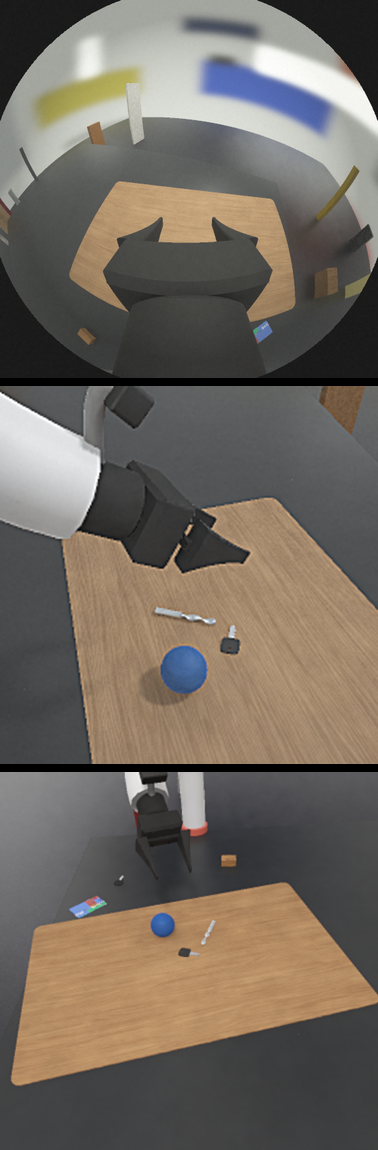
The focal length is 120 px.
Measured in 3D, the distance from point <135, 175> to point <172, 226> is 0.30 m.
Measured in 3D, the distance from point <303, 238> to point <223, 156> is 1.88 m.
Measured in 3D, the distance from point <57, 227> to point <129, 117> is 2.42 m.
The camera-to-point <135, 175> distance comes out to 0.52 m.
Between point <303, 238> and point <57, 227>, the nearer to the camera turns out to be point <57, 227>.
